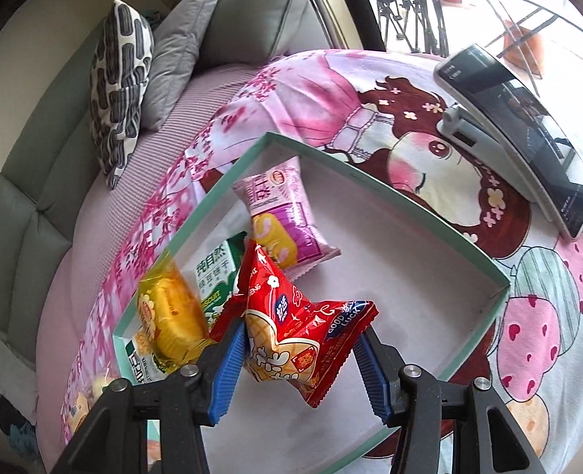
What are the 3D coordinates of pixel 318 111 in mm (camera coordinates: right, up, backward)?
(29, 141, -254)

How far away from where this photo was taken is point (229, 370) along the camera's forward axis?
0.271ft

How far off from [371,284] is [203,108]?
1.415 feet

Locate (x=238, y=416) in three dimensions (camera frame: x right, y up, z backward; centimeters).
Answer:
(-4.3, -13.9, -15.6)

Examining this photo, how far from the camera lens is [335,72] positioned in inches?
10.79

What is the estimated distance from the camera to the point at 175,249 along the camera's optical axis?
23.5 centimetres

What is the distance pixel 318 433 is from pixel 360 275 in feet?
0.37

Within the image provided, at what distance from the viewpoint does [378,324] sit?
5.59 inches

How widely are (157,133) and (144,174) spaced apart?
108mm

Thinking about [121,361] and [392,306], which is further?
[121,361]

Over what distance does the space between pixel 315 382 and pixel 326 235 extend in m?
0.11

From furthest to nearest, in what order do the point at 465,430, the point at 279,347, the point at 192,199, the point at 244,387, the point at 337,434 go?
the point at 192,199 → the point at 244,387 → the point at 337,434 → the point at 279,347 → the point at 465,430

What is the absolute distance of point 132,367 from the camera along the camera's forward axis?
7.48 inches

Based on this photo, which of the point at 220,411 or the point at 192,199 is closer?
the point at 220,411

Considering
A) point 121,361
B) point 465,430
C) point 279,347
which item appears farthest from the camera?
point 121,361

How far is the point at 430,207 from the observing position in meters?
0.16

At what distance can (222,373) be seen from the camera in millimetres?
74

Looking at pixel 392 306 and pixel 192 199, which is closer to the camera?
pixel 392 306

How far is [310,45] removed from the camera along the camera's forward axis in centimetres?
45.2

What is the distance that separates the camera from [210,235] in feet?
0.80

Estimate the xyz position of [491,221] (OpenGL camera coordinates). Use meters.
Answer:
(0.138, 0.014, -0.132)

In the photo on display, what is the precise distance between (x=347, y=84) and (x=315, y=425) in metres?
0.34

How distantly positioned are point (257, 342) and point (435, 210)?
5.68 inches
